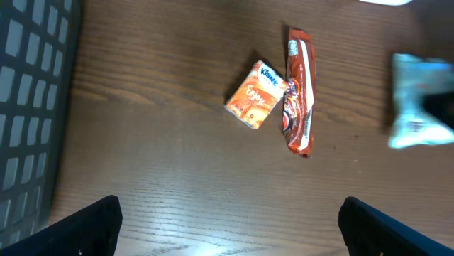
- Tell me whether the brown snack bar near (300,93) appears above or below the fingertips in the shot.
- above
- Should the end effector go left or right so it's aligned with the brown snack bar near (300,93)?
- right
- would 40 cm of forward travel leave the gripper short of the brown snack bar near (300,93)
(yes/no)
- no
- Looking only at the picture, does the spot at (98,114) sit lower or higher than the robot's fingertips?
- higher
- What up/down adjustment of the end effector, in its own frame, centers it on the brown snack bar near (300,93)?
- down 2.0 cm
